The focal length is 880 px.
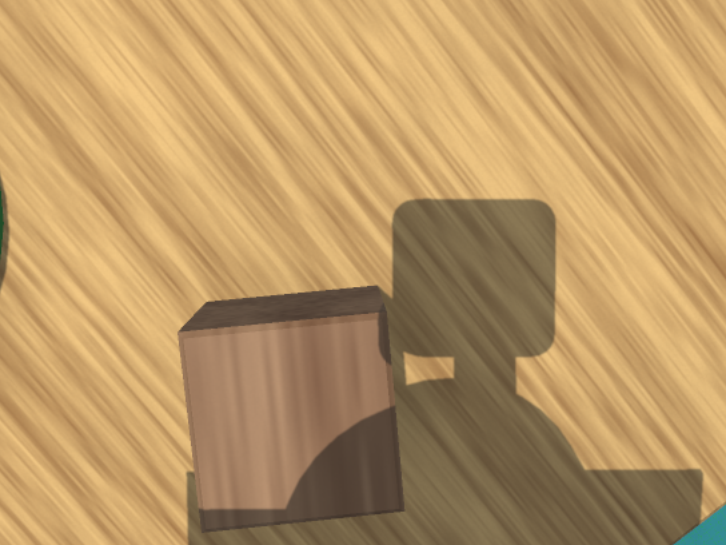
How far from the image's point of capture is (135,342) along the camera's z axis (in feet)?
0.807

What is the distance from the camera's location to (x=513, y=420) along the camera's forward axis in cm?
25.2

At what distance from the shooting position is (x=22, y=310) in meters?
0.244

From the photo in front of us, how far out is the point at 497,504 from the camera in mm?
255

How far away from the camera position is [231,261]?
0.801 feet

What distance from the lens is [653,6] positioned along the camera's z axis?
0.239 metres

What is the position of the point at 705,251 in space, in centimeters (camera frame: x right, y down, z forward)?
(9.7, -0.6, 24.8)

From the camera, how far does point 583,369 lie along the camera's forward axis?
0.251 meters

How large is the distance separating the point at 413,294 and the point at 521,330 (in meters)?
0.032

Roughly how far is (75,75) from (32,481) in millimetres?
113

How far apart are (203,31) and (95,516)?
13.8cm

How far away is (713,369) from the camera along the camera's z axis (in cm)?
25.2

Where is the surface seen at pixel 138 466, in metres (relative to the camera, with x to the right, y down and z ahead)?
(-0.063, 0.055, 0.250)
